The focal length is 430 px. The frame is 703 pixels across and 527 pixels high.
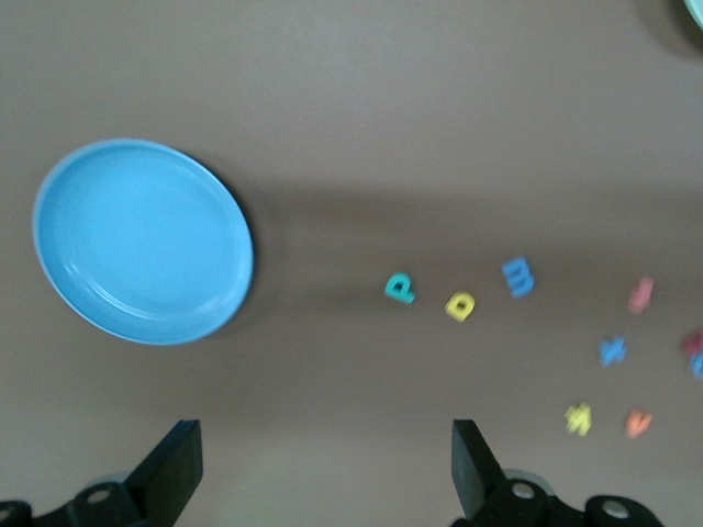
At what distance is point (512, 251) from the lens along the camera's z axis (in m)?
0.43

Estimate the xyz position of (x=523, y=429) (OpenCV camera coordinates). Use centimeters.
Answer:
(20.1, 19.3, 50.4)

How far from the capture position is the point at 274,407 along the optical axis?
0.48 m

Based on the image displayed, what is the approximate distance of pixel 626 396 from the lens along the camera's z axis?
493mm

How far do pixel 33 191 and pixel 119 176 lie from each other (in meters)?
0.09

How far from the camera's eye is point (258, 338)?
45.4 centimetres

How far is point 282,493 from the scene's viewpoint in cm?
52.6

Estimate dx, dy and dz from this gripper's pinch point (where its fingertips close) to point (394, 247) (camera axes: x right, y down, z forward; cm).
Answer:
(5.0, -8.3, 26.1)

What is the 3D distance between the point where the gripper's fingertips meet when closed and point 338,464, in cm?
39.1

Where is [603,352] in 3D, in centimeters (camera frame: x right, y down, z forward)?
(27.7, 9.4, 47.0)

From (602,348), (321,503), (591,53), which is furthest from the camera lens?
(321,503)

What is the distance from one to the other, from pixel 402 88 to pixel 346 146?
0.233ft

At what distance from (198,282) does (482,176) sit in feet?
0.97

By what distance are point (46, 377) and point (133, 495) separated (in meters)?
0.46

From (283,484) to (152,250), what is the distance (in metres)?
0.32

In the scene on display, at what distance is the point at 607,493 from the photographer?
1.777 ft

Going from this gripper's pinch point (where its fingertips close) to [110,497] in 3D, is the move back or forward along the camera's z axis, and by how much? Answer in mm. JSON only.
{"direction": "back", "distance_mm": 62}

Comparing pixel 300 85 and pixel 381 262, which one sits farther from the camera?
pixel 381 262

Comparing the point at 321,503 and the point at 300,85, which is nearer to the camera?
the point at 300,85

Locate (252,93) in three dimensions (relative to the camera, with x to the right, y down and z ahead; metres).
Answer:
(-0.091, -0.155, 0.376)

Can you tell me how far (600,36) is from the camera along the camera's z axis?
368 millimetres

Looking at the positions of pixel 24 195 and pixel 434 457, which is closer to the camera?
pixel 24 195

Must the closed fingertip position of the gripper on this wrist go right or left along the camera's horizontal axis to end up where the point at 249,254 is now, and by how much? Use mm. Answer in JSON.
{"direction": "left", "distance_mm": 87}

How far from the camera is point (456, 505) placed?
539mm

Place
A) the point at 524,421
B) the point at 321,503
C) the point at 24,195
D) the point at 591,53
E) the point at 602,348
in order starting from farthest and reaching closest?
the point at 321,503 > the point at 524,421 > the point at 602,348 > the point at 24,195 > the point at 591,53

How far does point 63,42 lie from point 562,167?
45.8cm

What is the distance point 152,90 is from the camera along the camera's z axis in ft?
1.22
